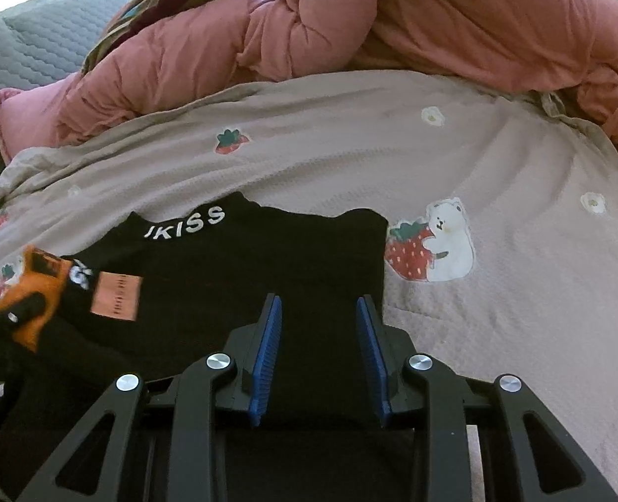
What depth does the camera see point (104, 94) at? It's about 406 mm away.
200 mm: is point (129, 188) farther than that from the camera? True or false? True.
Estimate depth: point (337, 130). Roughly 375 mm from the viewpoint.
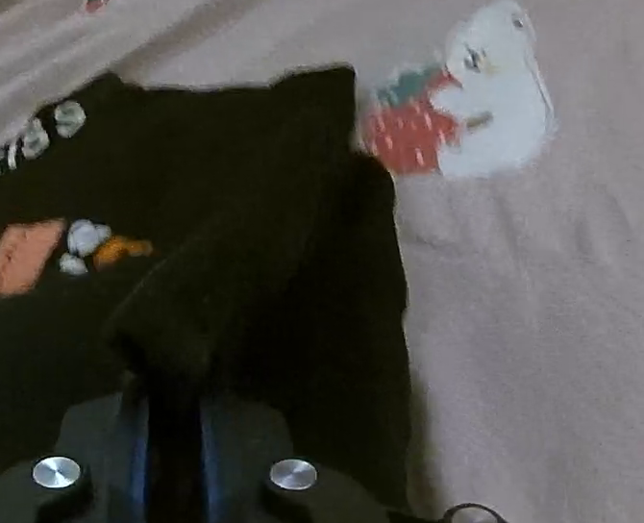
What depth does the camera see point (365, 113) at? It's about 247 mm away.
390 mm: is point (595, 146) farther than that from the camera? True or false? False.
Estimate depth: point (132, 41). Roughly 328 mm from the viewpoint.
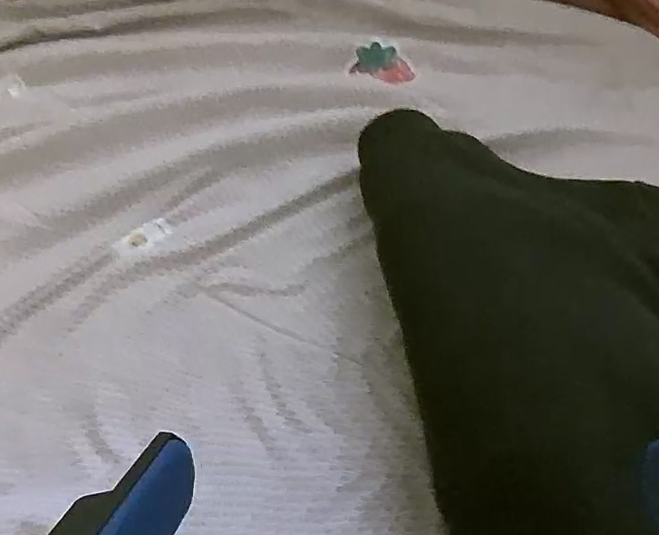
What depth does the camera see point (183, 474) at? It's about 107 mm away.
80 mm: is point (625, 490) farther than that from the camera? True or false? True.
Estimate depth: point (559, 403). Roughly 166 mm from the viewpoint.
